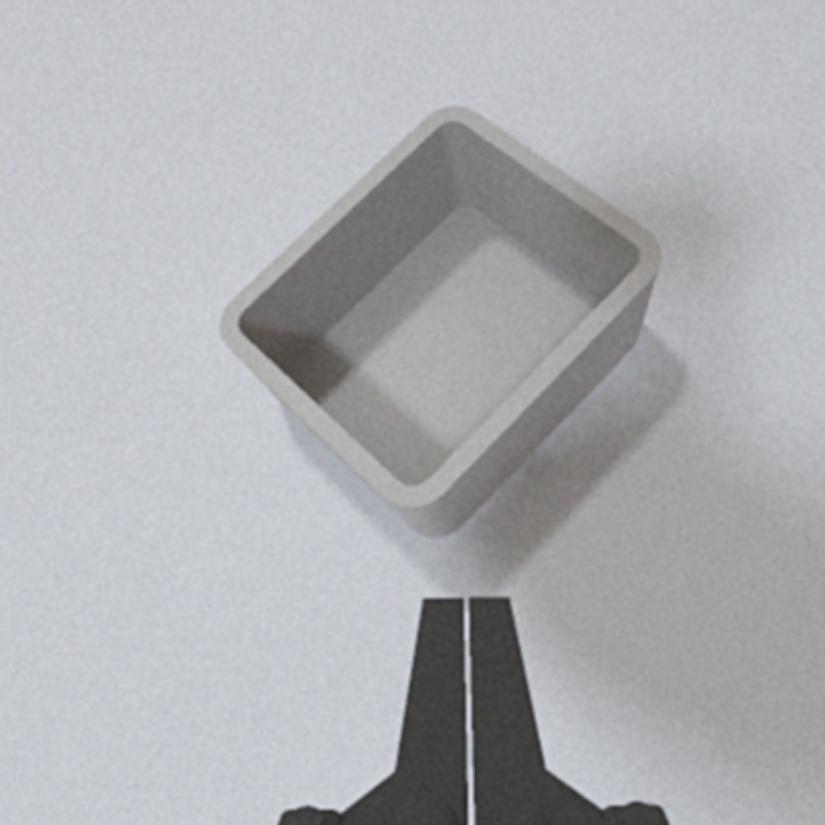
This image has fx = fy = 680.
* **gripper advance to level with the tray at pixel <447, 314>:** 159 millimeters
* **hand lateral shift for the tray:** 6 millimeters left
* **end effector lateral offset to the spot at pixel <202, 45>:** 125 millimeters left
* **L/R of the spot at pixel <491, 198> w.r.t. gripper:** right
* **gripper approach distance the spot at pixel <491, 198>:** 171 millimeters
